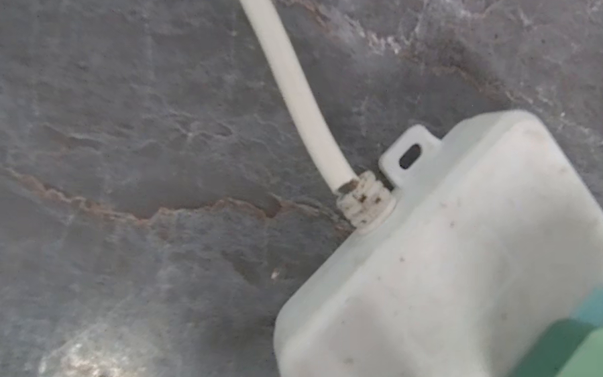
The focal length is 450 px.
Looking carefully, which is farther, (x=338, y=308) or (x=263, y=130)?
(x=263, y=130)

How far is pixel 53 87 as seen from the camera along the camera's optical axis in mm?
115

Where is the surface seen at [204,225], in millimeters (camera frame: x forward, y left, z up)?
(118, 23, -9)

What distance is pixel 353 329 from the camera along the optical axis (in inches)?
3.59

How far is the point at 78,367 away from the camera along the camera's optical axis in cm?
11.7

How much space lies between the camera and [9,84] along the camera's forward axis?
0.374 feet

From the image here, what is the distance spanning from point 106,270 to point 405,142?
8.0 centimetres

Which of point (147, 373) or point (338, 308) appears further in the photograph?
point (147, 373)

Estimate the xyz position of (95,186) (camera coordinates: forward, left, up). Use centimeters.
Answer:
(11.6, 4.8, 0.0)

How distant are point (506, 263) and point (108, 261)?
94mm

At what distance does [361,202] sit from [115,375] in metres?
0.074

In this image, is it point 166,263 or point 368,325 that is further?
point 166,263

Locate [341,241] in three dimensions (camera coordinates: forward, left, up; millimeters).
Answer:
(122, -12, -14)

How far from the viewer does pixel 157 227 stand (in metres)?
0.118

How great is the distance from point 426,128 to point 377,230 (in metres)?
0.037

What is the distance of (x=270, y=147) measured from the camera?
0.392 ft

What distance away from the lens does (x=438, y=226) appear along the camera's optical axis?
92 millimetres

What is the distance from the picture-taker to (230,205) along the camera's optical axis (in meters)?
0.119

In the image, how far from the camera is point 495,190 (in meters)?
0.093

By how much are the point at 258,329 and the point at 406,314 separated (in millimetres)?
45
